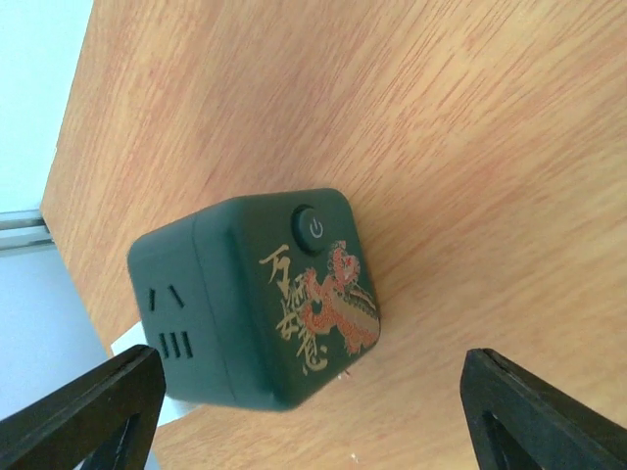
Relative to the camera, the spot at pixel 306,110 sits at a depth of 14.1 centimeters.
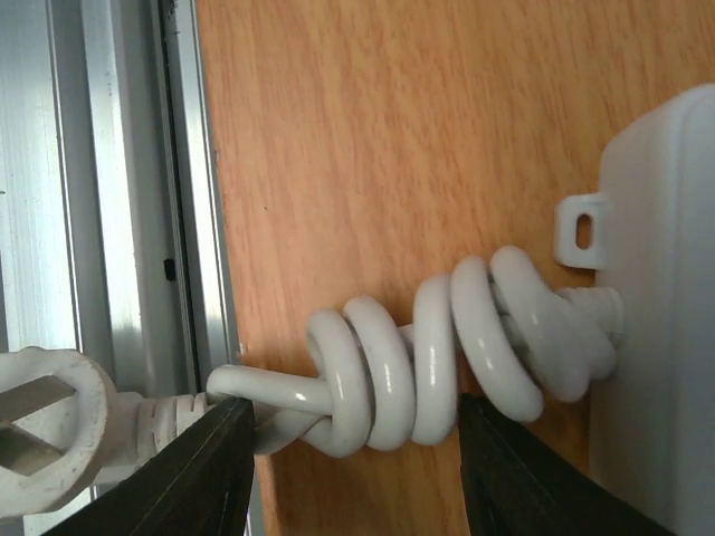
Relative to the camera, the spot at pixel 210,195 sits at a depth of 11.6 centimeters.
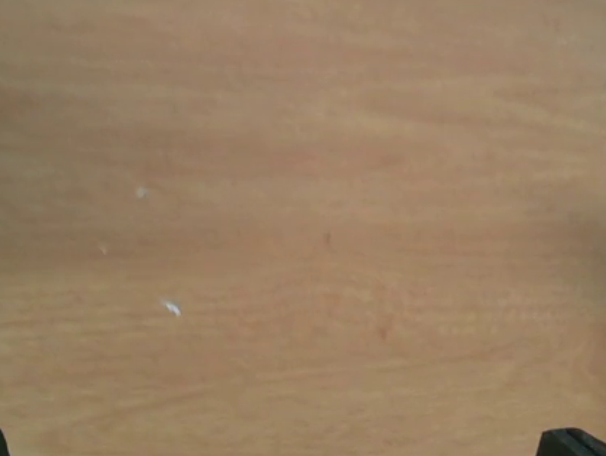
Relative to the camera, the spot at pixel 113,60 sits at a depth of 30.1 centimeters.
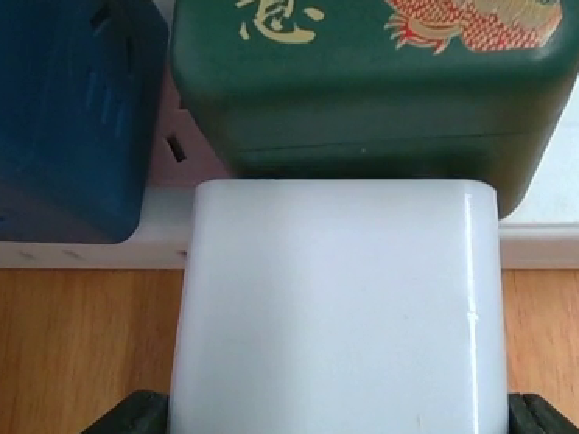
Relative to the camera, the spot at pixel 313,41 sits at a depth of 7.8 centimeters.
